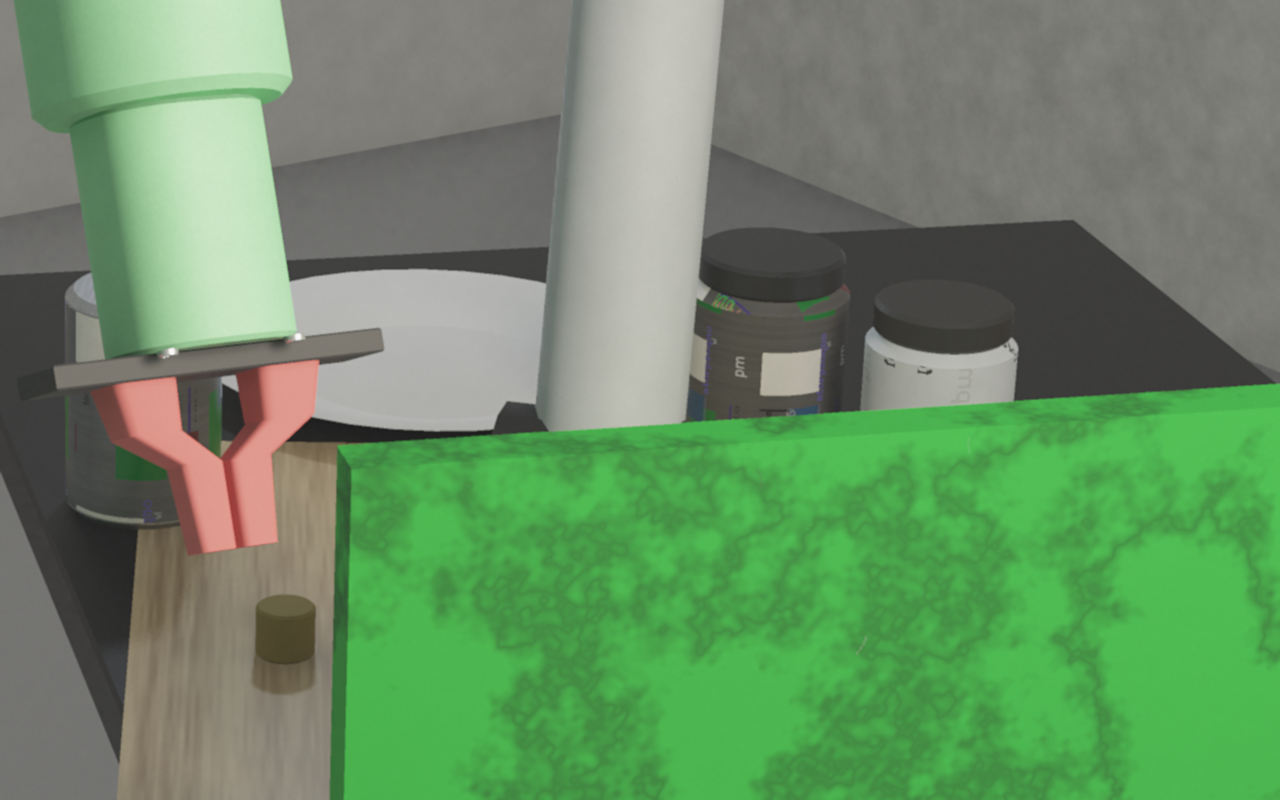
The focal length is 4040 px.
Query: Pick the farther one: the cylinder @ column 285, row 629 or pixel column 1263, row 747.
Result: cylinder @ column 285, row 629
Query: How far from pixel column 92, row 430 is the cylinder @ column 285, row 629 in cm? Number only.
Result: 18
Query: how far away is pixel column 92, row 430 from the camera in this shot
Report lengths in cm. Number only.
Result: 190
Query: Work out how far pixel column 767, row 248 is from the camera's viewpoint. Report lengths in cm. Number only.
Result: 189
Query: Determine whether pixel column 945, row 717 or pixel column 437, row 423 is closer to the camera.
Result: pixel column 945, row 717
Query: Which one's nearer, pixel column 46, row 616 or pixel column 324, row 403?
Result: pixel column 324, row 403
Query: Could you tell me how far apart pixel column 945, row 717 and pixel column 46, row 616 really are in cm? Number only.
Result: 263
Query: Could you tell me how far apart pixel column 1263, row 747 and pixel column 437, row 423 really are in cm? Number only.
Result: 75
